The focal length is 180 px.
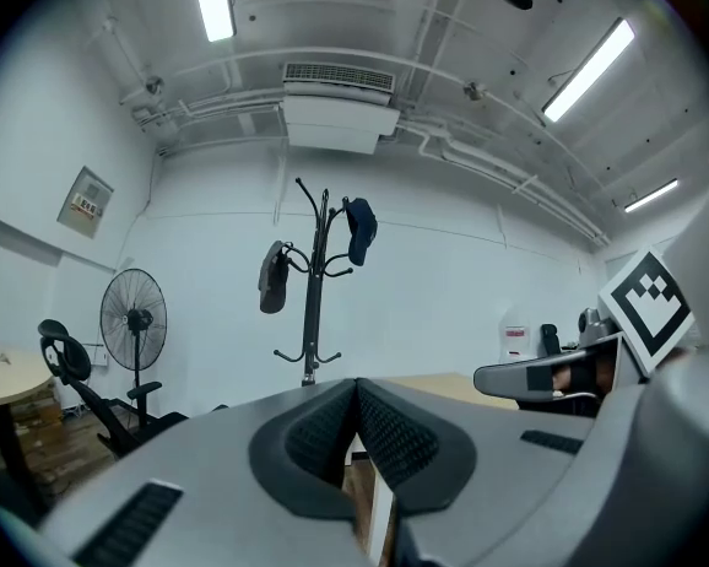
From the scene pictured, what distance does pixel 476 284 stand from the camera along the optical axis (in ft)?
5.936

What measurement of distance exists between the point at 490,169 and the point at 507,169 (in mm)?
210

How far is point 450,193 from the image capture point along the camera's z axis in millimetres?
2042

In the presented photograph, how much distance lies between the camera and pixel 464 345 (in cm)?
163.3

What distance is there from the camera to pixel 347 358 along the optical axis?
4.783 feet

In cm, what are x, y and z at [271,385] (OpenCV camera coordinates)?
(-68.2, 84.0, 133.5)

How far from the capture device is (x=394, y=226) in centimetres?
180.5

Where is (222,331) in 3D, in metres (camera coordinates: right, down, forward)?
(-1.130, 0.411, 1.371)

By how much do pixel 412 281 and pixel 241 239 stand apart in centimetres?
165.9

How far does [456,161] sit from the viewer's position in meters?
1.656

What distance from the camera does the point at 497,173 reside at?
172.8 cm

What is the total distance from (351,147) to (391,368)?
2235mm

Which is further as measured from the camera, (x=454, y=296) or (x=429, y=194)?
(x=429, y=194)

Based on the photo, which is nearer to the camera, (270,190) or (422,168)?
(270,190)

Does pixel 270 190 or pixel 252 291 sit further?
pixel 270 190

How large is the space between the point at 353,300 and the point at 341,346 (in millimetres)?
404

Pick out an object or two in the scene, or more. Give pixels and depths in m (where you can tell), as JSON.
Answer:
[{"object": "coat stand", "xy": [315, 285], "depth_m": 0.703}, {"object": "dark blue cap", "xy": [358, 228], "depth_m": 0.690}, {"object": "gray cap", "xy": [272, 277]}]

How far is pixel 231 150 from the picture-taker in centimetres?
174.5
